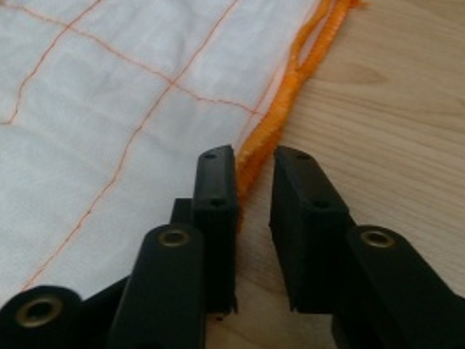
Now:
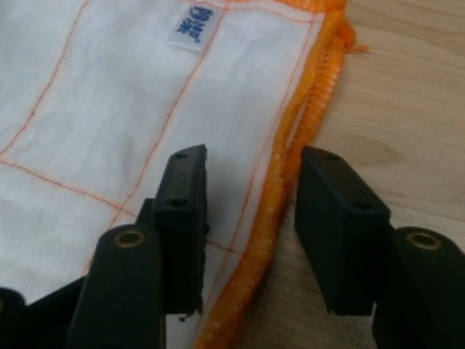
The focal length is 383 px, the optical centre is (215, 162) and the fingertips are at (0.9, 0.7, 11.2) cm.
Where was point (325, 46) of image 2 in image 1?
out of view
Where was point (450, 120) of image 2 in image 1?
[427, 59]
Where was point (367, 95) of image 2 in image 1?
[365, 37]
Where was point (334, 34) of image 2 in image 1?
out of view
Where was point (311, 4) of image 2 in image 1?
out of view
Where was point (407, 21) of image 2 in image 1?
out of view
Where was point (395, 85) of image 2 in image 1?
[387, 32]
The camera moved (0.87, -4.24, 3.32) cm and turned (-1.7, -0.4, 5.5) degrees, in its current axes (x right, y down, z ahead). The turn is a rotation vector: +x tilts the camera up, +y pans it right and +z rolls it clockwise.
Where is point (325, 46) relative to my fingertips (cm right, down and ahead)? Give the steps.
Match in image 1: out of view, so can't triangulate
Depth ≈ 12.9 cm
Right of the camera = (x − centre x) × depth / focal length = (325 − 215) × 12.9 / 383 = 3.7 cm
Down from the camera = (y − centre y) × depth / focal length = (46 − 162) × 12.9 / 383 = -3.9 cm
Offset = (right, down, depth) − fingertips = (3.7, -3.9, 12.9) − (0.9, 0.7, 11.2) = (2.8, -4.6, 1.7) cm
Would closing now pinch that exact spot? no
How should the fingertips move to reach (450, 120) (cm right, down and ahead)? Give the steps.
Match in image 1: (427, 59)
Lens distortion: small
With the camera's turn undone = (427, 59) rotated by (1.7, 0.4, -5.5) degrees = (421, 26)
Disparity in y = 26 − 120 = -94 px
Pixels from centre = 26 − 162 = -136 px
Depth = (focal length × move down − pixels from centre × move ahead) / disparity = (383 × (-4.24) − (-136) × 3.32) / (-94) = (-1623.92 − (-451.52)) / (-94) = -1172.4 / (-94) = 12.5 cm
Right of the camera = (x − centre x) × depth / focal length = (450 − 215) × 12.5 / 383 = 7.7 cm
Down from the camera = (y − centre y) × depth / focal length = (120 − 162) × 12.5 / 383 = -1.4 cm
Offset = (right, down, depth) − fingertips = (7.7, -1.4, 12.5) − (0.9, 0.7, 11.2) = (6.8, -2.1, 1.3) cm
Would closing now pinch that exact spot? no
